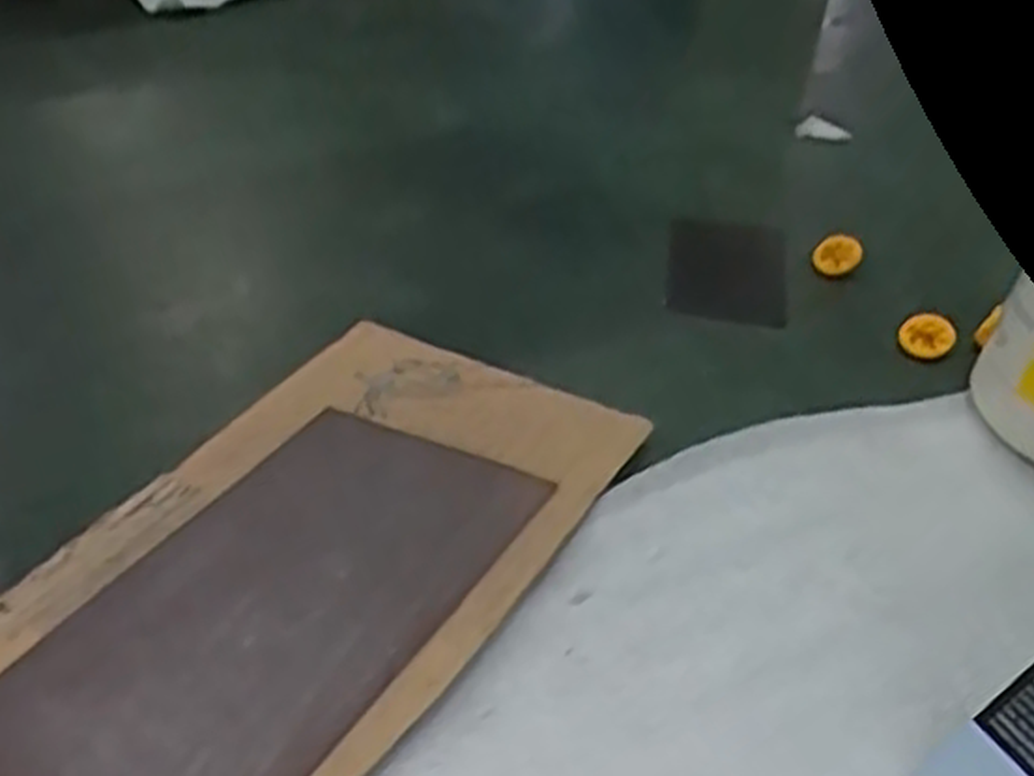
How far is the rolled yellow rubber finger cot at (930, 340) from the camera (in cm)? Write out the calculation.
Endpoints: (896, 337), (957, 337)
Actual span ~ 2.5 cm
Apparent span = 957 - 896 = 61 px
Focal length ~ 1050 px
Distance from the camera = focal length * actual span / apparent span = 1050 * 2.5 / 61 = 43.0 cm
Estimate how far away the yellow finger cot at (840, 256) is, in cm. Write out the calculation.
Endpoints: (810, 256), (863, 256)
Actual span ~ 2.4 cm
Apparent span = 863 - 810 = 53 px
Distance from the camera = focal length * actual span / apparent span = 1050 * 2.4 / 53 = 47.5 cm
